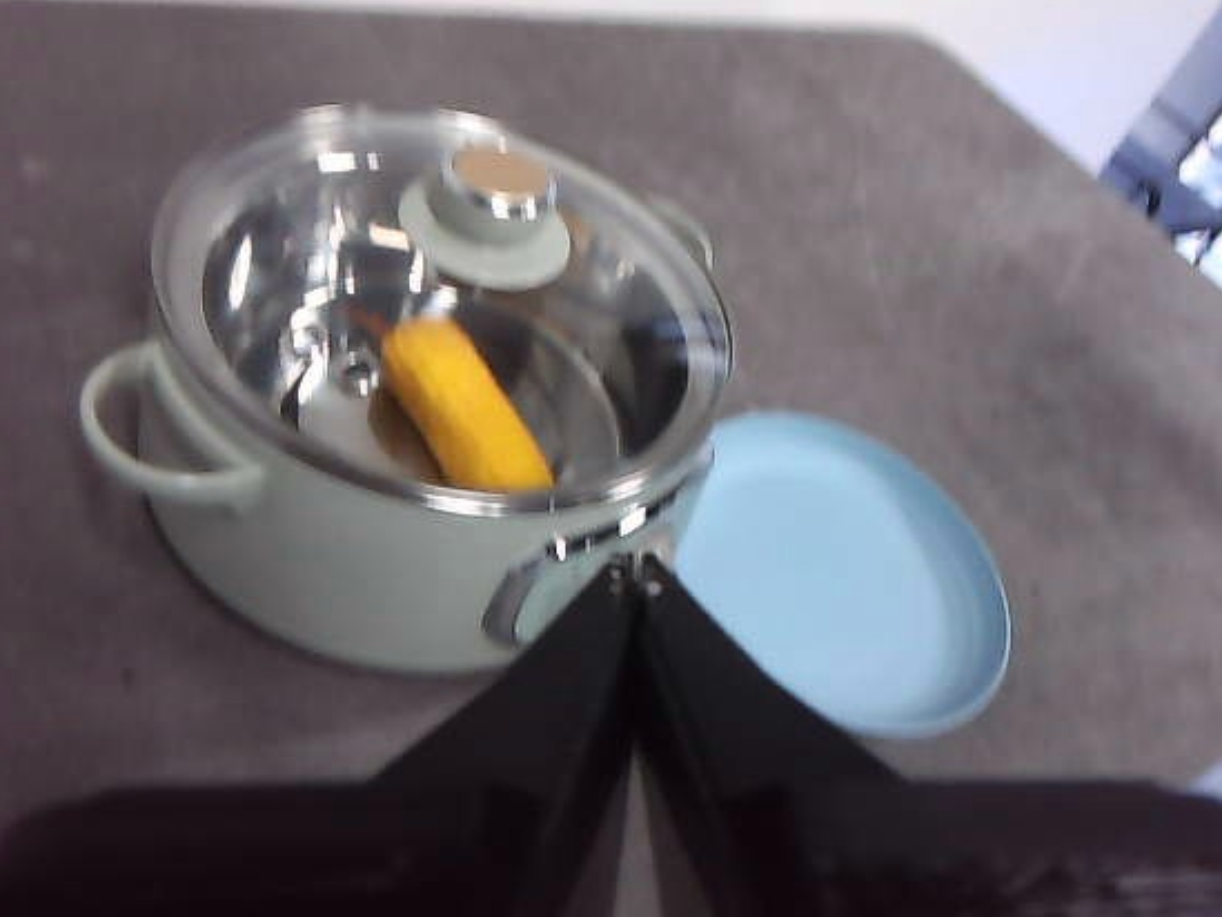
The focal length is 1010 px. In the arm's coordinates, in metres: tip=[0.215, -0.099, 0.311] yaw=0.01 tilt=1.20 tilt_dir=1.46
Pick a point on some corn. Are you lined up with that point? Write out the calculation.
Corn: pixel (466, 408)
Spot straight below the gripper: below the image
Offset right in the image ≈ -0.012 m
Offset up in the image ≈ 0.240 m
Image right, in the arm's axes = (cos(yaw), sin(yaw)) = (cos(0.01), sin(0.01)) = (1.000, 0.010)
Image up, in the arm's axes = (-sin(yaw), cos(yaw)) = (-0.010, 1.000)
Move = offset right × image right + offset up × image up = -0.012 × (1.000, 0.010) + 0.240 × (-0.010, 1.000) = (-0.014, 0.240) m
Target = tip + move = (0.215, -0.099) + (-0.014, 0.240) = (0.201, 0.141) m
Distance to move = √((-0.014)² + 0.240²) = 0.240 m
Lined up (within 0.02 m)? 0.240 ≥ 0.02, so no
